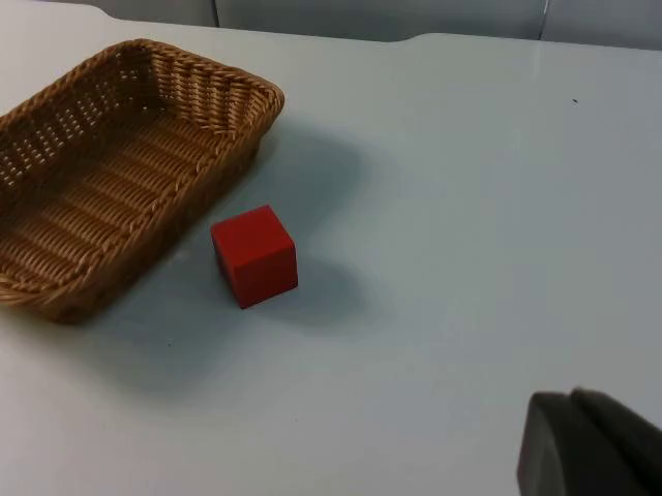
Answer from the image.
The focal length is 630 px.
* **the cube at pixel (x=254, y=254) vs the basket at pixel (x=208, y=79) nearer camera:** The cube.
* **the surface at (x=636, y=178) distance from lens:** 59.6cm.
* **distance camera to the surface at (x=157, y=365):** 45.6cm.
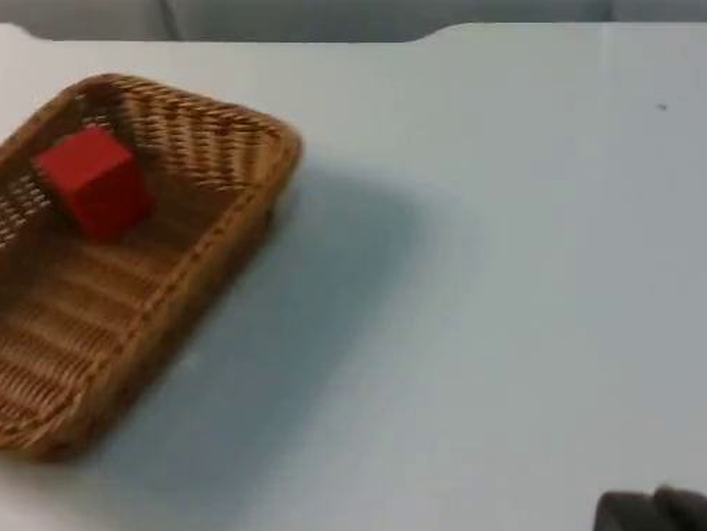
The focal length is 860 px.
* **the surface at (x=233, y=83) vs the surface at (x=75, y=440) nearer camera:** The surface at (x=75, y=440).
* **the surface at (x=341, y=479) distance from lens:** 47.6cm.
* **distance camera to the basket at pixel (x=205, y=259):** 52.8cm.
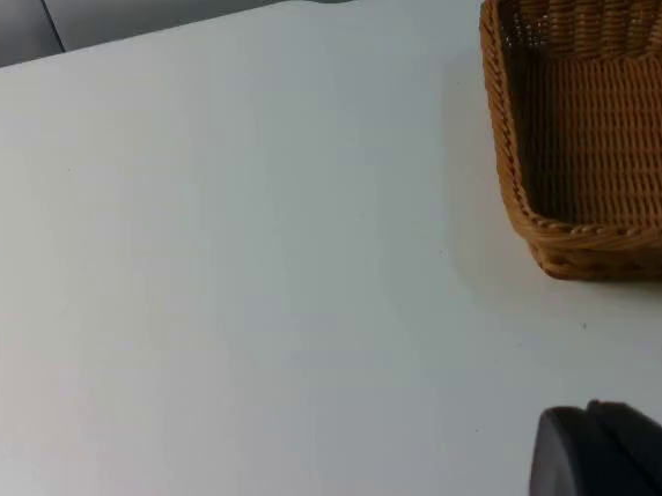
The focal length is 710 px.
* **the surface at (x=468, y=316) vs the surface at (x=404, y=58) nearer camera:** The surface at (x=468, y=316).
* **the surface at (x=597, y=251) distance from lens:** 45.8cm.
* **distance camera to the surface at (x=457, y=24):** 68.7cm.
